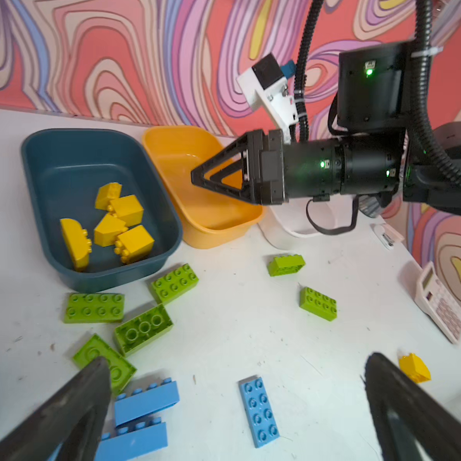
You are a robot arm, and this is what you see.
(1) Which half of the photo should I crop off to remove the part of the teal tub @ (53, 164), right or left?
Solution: Left.
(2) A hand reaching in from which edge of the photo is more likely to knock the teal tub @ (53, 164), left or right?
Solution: Left.
